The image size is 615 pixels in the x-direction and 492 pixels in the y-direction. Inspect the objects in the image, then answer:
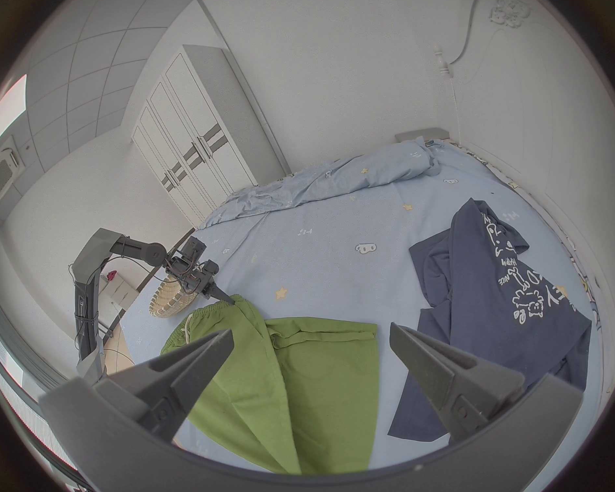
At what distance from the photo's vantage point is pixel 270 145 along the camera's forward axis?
1.622 metres

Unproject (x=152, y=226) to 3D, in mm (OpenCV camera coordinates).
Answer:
(-2779, -351, 2358)

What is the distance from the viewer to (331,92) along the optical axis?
45.19 inches

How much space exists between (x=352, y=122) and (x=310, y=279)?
1521 millimetres

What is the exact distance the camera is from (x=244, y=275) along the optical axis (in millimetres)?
523

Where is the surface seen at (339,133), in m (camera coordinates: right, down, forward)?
(0.296, -1.046, 1.380)

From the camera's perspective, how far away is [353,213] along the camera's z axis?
546 mm

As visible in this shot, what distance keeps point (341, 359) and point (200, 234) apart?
130.4 centimetres

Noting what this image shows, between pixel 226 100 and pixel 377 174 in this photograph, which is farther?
pixel 226 100

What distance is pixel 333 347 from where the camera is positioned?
25.4 centimetres

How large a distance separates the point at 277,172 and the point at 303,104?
726mm

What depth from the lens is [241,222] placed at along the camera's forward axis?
3.051ft

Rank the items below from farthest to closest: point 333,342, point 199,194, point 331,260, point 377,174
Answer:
point 199,194
point 377,174
point 331,260
point 333,342

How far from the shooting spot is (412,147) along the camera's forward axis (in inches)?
24.15

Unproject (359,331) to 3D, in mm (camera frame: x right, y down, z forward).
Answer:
(86, 140, 251)

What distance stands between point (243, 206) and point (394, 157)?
0.860 meters

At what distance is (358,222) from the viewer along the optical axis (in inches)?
19.52

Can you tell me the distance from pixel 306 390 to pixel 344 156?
5.697 ft

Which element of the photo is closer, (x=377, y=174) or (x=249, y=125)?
(x=377, y=174)

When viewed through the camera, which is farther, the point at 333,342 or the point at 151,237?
the point at 151,237

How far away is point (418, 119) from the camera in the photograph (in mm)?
1062

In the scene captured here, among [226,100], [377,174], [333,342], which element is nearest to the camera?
[333,342]

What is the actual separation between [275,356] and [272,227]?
1.744 ft
